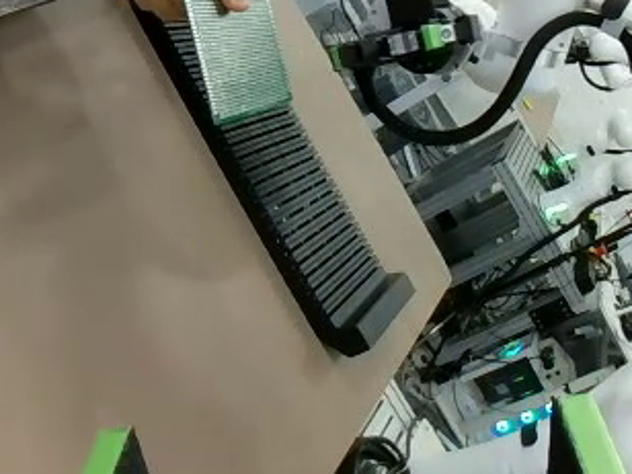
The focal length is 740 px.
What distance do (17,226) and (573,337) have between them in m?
2.55

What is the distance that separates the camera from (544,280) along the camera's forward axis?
2637 millimetres

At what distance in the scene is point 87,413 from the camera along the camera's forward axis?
49.8 centimetres

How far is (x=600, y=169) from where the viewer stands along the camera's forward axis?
2.97 metres

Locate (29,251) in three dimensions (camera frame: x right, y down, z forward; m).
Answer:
(-0.209, 0.011, 0.517)

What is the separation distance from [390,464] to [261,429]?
415 mm

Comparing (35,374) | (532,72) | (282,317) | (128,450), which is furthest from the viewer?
(532,72)

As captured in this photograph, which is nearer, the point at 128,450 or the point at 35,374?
the point at 128,450

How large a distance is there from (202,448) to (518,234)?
7.100ft

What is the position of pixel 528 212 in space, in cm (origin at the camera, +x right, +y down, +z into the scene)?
(76.0, -8.6, 258.9)

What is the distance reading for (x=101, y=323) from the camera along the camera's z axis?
546 mm

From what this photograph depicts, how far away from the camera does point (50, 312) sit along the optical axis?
50.9cm

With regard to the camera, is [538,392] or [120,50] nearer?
[120,50]

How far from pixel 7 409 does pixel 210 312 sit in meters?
0.24

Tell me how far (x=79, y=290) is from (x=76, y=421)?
103 millimetres

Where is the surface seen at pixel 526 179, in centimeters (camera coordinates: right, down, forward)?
(77.6, -21.0, 266.4)

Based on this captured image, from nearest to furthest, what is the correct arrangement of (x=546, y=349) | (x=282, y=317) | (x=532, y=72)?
(x=282, y=317)
(x=532, y=72)
(x=546, y=349)

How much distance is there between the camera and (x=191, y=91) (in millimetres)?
760

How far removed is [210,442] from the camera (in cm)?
58.7

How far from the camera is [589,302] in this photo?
102.91 inches

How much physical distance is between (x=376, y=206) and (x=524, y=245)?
5.392 feet

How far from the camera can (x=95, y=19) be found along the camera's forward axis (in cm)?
69.2

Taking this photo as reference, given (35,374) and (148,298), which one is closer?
(35,374)
